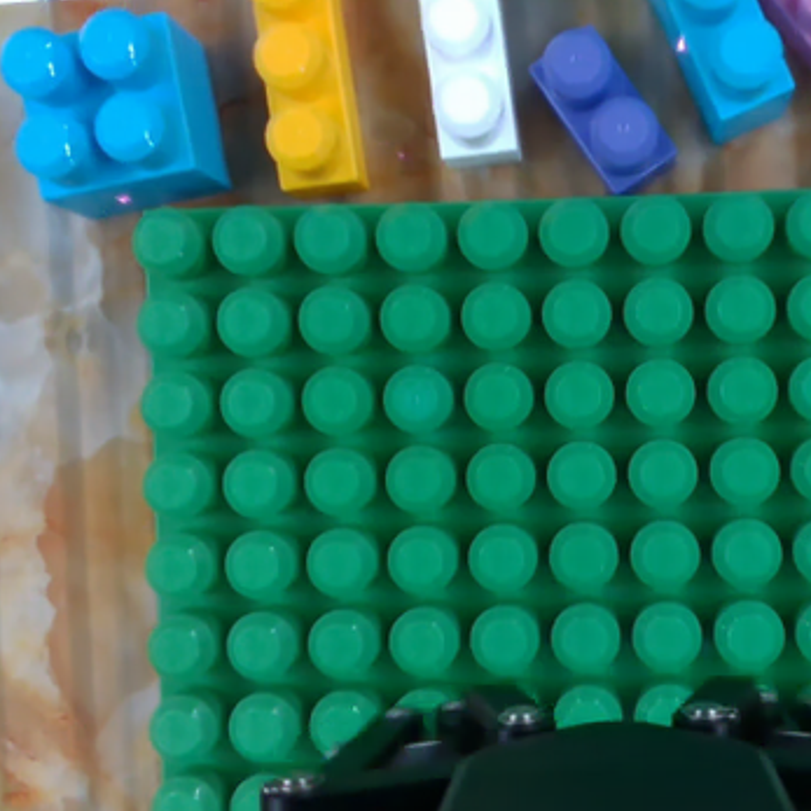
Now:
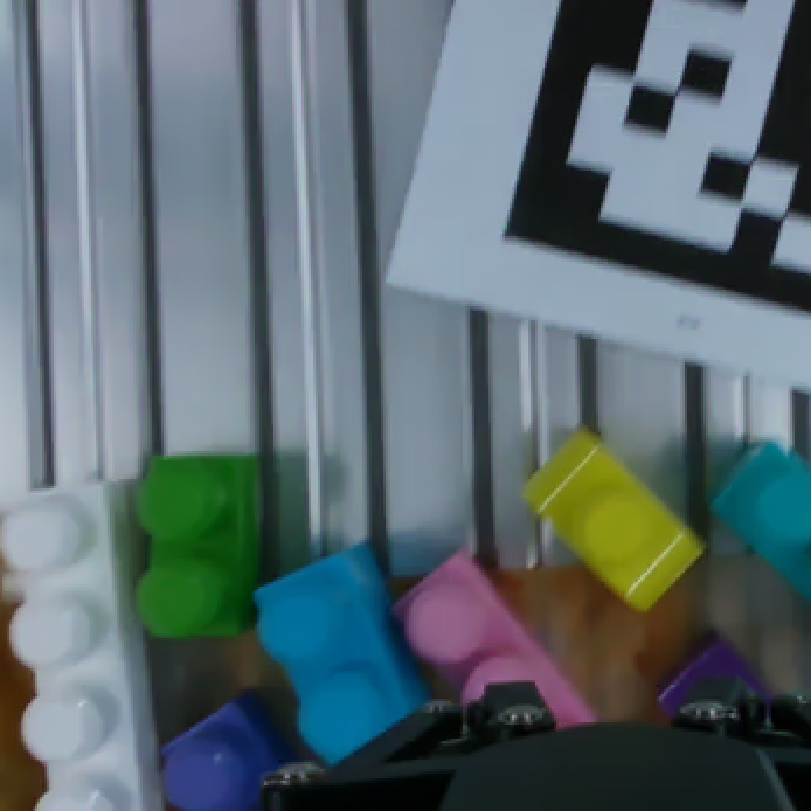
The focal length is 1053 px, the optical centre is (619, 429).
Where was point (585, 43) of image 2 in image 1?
out of view
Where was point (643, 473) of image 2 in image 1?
out of view
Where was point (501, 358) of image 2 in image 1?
out of view
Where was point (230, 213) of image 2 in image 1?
out of view
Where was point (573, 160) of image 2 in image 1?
out of view
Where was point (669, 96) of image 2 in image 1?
out of view
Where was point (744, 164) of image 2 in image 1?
out of view
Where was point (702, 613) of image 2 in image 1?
out of view
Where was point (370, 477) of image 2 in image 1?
out of view
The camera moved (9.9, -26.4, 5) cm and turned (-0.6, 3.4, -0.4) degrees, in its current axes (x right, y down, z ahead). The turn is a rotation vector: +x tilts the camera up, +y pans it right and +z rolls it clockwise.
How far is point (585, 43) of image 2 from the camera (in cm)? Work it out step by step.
Match in image 1: out of view, so can't triangulate
Estimated depth: about 39.0 cm
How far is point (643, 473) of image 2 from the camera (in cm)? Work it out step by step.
Match in image 1: out of view, so can't triangulate
Estimated depth: about 39.6 cm
